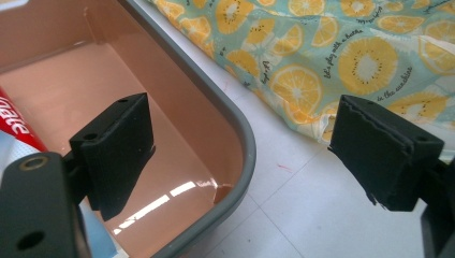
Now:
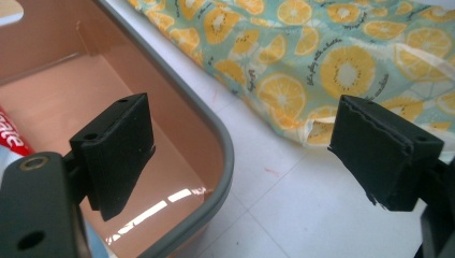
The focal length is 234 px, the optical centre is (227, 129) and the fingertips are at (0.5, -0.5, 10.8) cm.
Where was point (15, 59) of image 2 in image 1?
[19, 45]
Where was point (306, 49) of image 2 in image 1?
[324, 40]
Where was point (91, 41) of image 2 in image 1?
[99, 29]
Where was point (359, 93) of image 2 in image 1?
[379, 88]
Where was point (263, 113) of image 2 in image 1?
[276, 107]
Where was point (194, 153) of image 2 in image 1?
[205, 145]
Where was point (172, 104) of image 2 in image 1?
[185, 94]
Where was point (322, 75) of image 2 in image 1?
[340, 68]
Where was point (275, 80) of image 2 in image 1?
[290, 72]
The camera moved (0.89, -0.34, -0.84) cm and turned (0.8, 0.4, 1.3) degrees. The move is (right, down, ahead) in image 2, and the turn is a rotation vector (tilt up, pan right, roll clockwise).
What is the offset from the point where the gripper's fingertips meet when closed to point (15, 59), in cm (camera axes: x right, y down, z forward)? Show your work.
Match in image 1: (19, 45)
Lens distortion: small
Corrected for the turn = (19, 45) rotated by (-0.8, -0.4, -1.3) degrees = (15, 53)
Disparity in y = 53 − 59 = -6 px, too small to triangulate
Depth by eye ≈ 23.6 cm
Right of the camera ≈ -21.6 cm
Down from the camera ≈ -7.1 cm
Offset = (right, down, depth) − fingertips = (-21.6, -7.1, 23.6) − (0.5, -0.5, 10.8) = (-22.1, -6.6, 12.8) cm
Would the fingertips close on that exact spot? no
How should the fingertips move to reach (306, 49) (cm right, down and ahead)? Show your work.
Match in image 1: (324, 40)
Lens distortion: small
Corrected for the turn = (324, 40) rotated by (-0.8, -0.4, -1.3) degrees = (320, 42)
Disparity in x = 320 − 306 = 14 px
Pixels from centre = 320 − 227 = 93 px
Depth = (focal length × move right − pixels from centre × move ahead) ÷ disparity = (234 × 0.89 − 93 × (-0.84)) ÷ 14 = (208.26 − (-78.12)) ÷ 14 = 286.38 ÷ 14 = 20.5 cm
Right of the camera = (x − centre x) × depth ÷ focal length = (306 − 227) × 20.5 ÷ 234 = 6.9 cm
Down from the camera = (y − centre y) × depth ÷ focal length = (49 − 129) × 20.5 ÷ 234 = -7.0 cm
Offset = (right, down, depth) − fingertips = (6.9, -7.0, 20.5) − (0.5, -0.5, 10.8) = (6.4, -6.5, 9.7) cm
Would the fingertips close on that exact spot? no
